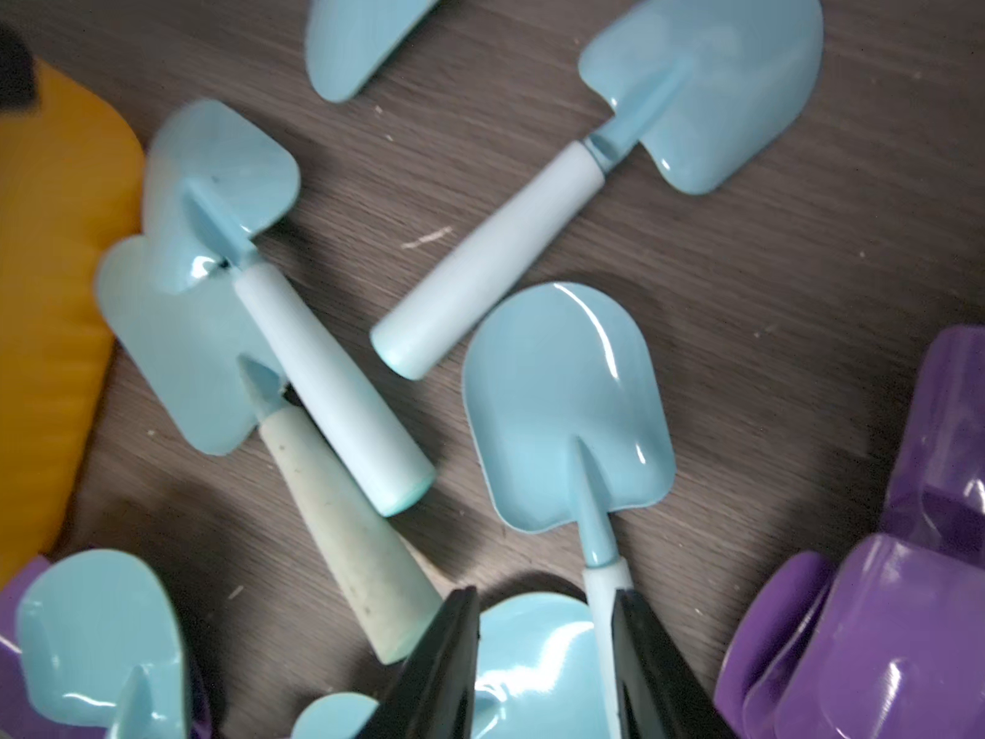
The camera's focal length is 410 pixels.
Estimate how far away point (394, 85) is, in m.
0.176
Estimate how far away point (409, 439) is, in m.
0.161
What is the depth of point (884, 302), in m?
0.150
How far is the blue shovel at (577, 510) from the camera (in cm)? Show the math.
True span: about 6.2 cm
Edges: (514, 528), (671, 485)
Span in the image = sqrt((671 - 514)^2 + (528 - 485)^2) = 163 px
Distance from the camera = focal length * true span / span in the image = 410 * 6.2 / 163 = 15.6 cm
